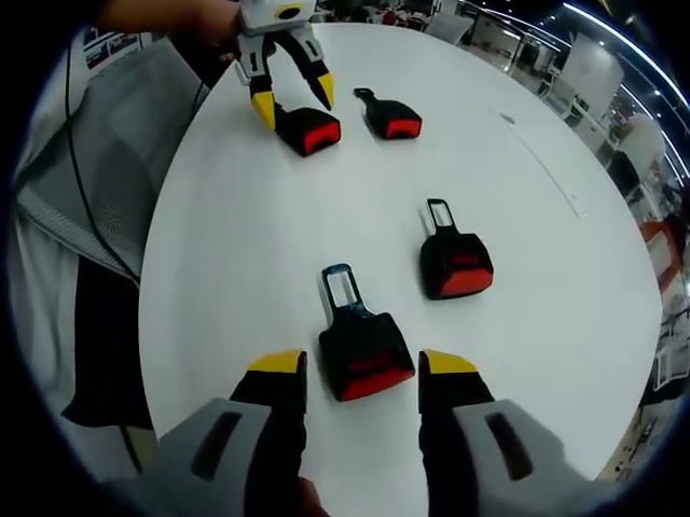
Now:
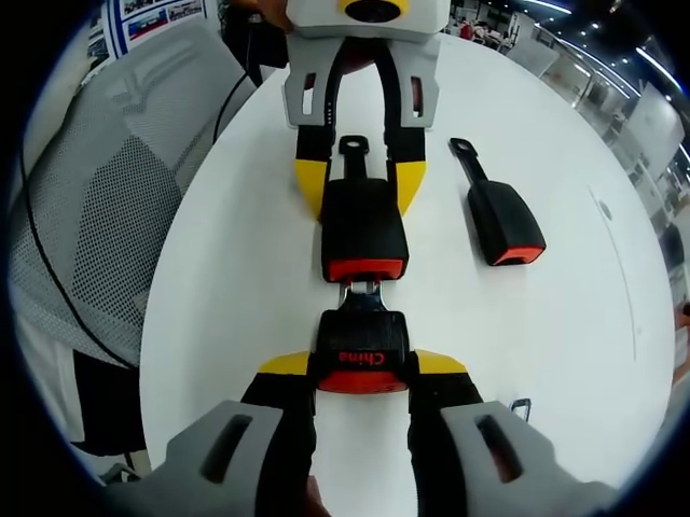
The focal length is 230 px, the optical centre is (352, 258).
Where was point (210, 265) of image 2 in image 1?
[202, 175]
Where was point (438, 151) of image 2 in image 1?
[345, 97]
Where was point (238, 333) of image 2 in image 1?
[225, 198]
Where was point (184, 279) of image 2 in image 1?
[183, 189]
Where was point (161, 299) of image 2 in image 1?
[164, 208]
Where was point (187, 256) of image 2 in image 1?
[183, 178]
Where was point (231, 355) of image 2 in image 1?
[220, 212]
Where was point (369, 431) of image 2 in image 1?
[321, 229]
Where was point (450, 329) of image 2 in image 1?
[362, 169]
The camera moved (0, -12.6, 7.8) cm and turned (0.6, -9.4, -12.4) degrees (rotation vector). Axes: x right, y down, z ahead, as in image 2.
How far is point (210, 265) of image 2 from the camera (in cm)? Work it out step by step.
In image 1: (202, 175)
Lens distortion: too large to triangulate
Estimated depth ≈ 15.4 cm
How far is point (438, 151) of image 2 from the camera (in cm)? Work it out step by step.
In image 1: (345, 97)
Lens distortion: too large to triangulate
Estimated depth ≈ 21.7 cm
